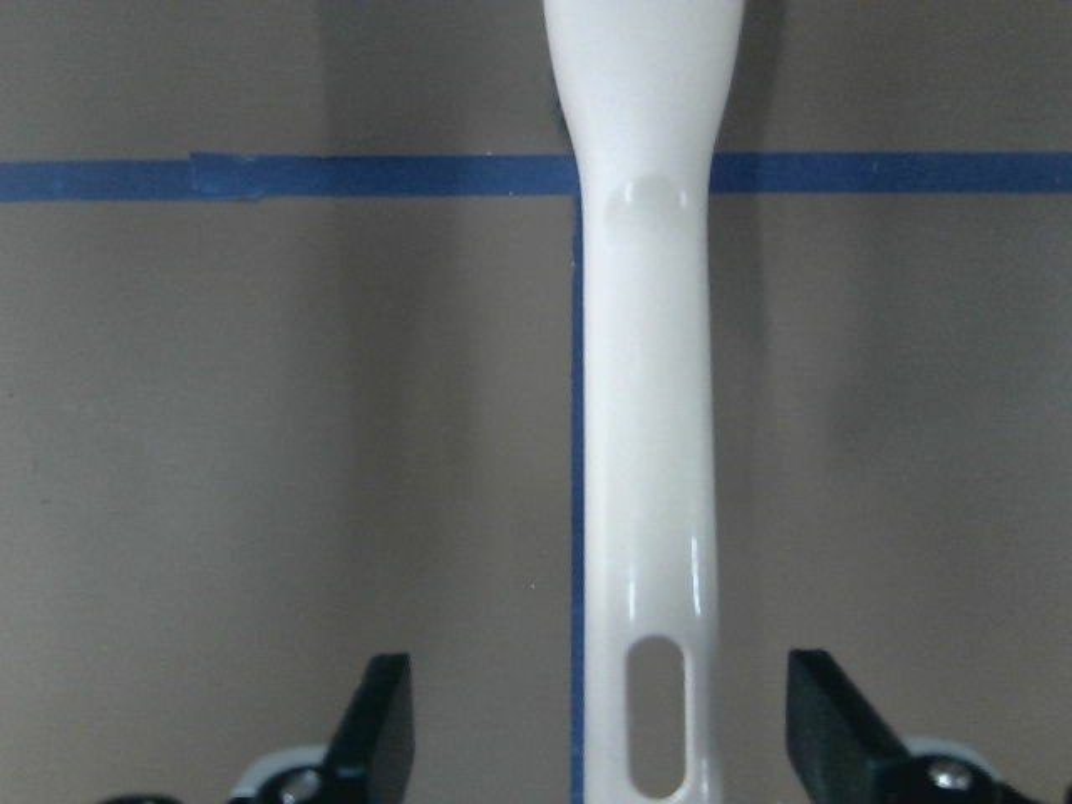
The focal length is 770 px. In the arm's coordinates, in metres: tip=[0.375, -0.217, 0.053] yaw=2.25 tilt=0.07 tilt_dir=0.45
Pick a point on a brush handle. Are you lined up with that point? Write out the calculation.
Brush handle: pixel (652, 419)
Going straight down, the gripper lands at: (596, 666)
Gap right in the image ~ 0.011 m
Gap up in the image ~ 0.055 m
Image right, in the arm's axes = (cos(yaw), sin(yaw)) = (cos(2.25), sin(2.25)) = (-0.628, 0.778)
Image up, in the arm's axes = (-sin(yaw), cos(yaw)) = (-0.778, -0.628)
Move = gap right * image right + gap up * image up = 0.011 * (-0.628, 0.778) + 0.055 * (-0.778, -0.628) = (-0.050, -0.026) m
Target = tip + move = (0.375, -0.217) + (-0.050, -0.026) = (0.325, -0.243) m
Distance to move = sqrt((-0.050)**2 + (-0.026)**2) = 0.056 m
Lined up (within 0.02 m)? 0.056 >= 0.02, so no
